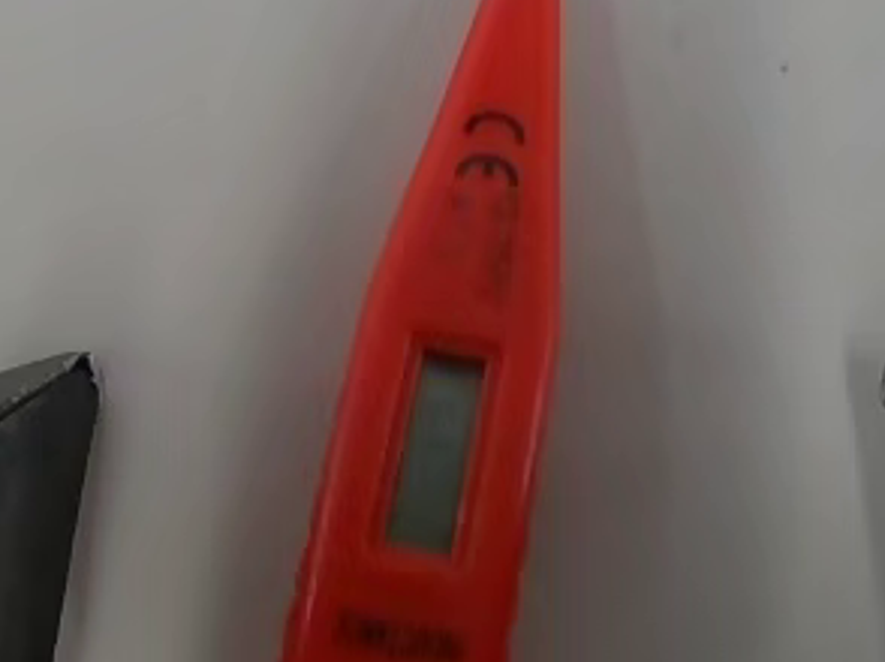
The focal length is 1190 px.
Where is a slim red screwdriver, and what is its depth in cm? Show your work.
Pixel: (450, 510)
Opposite edges: (340, 400), (539, 433)
Size in pixels = sqrt((539 - 340)**2 + (433 - 400)**2) = 202 px
Real size ~ 1.6 cm
Depth = focal length * real size / size in pixels = 1190 * 1.6 / 202 = 9.4 cm
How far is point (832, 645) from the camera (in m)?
0.10
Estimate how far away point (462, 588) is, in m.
0.09
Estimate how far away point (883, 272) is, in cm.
11.4
